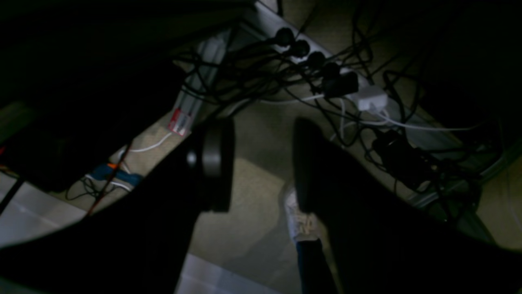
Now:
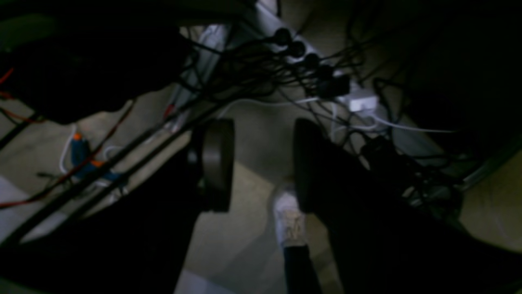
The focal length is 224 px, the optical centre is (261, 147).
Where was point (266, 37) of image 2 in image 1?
[268, 38]
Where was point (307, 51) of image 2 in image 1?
[311, 50]
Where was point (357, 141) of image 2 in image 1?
[368, 136]
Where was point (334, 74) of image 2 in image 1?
[341, 72]
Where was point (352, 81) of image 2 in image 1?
[360, 78]
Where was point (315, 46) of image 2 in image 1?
[319, 44]
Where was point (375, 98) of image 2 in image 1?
[384, 95]
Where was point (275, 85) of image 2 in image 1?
[281, 83]
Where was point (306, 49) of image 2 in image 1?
[310, 48]
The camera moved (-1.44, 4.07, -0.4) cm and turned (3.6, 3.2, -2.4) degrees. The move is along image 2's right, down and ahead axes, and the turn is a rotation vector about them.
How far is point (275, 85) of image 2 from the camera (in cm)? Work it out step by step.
In image 1: (281, 83)
Lens distortion: small
Without the rotation = (281, 83) rotated by (-3.6, -3.2, 2.4) degrees = (271, 99)
Disparity in y = 99 - 85 = 14 px
Pixels from centre = 99 - 147 = -48 px
Depth = (focal length * move down - pixels from centre * move ahead) / disparity = (224 * 4.07 - (-48) * (-0.4)) / 14 = (911.68 - 19.2) / 14 = 892.48 / 14 = 63.7 cm
